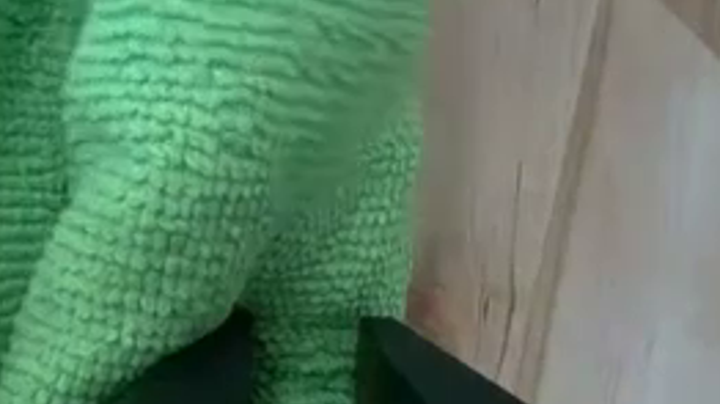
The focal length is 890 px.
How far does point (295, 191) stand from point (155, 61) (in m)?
0.020

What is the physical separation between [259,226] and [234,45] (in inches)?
0.73

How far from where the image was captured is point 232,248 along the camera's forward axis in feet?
0.289

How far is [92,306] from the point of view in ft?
0.278

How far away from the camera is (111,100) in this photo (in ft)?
0.286

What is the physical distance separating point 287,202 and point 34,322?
29 mm

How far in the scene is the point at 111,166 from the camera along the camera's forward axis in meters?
0.087

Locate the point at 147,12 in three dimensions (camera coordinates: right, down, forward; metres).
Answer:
(-0.022, -0.019, 0.087)

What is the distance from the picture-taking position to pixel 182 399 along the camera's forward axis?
78 millimetres

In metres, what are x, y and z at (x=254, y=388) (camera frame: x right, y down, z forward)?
(-0.011, 0.019, 0.089)

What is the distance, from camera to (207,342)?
92mm

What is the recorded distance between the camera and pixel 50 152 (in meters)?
0.101

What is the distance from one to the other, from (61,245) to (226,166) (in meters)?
0.019

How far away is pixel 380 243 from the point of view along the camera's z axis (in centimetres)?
10.6

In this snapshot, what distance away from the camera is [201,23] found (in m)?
0.087

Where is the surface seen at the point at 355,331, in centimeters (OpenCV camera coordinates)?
(-0.1, 1.5, 10.4)

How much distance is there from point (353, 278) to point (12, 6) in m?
0.050
